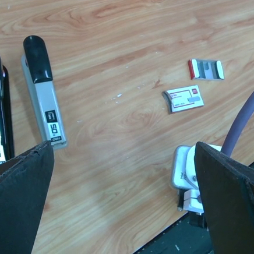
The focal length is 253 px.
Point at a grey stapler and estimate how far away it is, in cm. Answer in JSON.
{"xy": [44, 94], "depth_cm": 32.0}
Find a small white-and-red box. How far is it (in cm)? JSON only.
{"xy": [184, 98], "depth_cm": 43.2}
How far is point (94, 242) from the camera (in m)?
0.33
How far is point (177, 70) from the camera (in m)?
0.46
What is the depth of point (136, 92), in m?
0.42
